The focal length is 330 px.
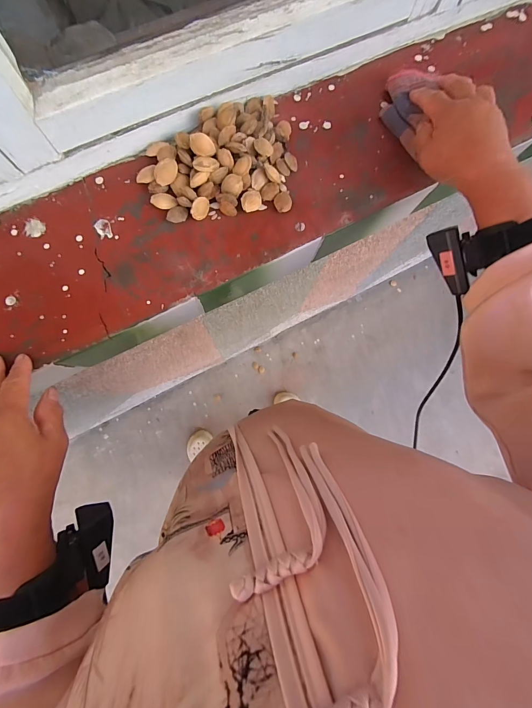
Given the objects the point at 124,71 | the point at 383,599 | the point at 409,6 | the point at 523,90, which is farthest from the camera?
the point at 523,90

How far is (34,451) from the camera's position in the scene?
26.0cm

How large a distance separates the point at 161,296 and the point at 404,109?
33.6 centimetres

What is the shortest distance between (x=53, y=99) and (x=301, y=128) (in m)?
0.248

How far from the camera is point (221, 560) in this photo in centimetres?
19.4

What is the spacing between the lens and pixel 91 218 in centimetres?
32.8

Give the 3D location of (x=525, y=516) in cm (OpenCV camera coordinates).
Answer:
(14.5, 8.9, 19.8)

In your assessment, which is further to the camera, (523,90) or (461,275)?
(523,90)

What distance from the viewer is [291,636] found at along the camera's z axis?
0.511 ft

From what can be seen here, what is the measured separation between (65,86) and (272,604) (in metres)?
0.397

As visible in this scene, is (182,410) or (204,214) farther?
(182,410)

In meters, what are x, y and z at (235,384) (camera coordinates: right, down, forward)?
(-0.117, 0.108, 1.265)

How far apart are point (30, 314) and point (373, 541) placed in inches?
13.76

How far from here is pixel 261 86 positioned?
1.088ft

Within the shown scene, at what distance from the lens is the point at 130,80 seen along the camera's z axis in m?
0.265

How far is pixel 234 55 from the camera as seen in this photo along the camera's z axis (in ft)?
0.940

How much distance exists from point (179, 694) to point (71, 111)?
1.314 ft

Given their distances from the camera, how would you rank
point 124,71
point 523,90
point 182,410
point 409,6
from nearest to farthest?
point 124,71, point 409,6, point 523,90, point 182,410

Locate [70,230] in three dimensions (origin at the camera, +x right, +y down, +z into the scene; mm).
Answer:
(-207, -132, 327)

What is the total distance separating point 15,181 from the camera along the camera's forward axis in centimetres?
29.8

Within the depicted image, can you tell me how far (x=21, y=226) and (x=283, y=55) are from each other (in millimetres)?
325

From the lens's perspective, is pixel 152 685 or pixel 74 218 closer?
pixel 152 685

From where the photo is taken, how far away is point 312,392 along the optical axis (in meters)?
1.288
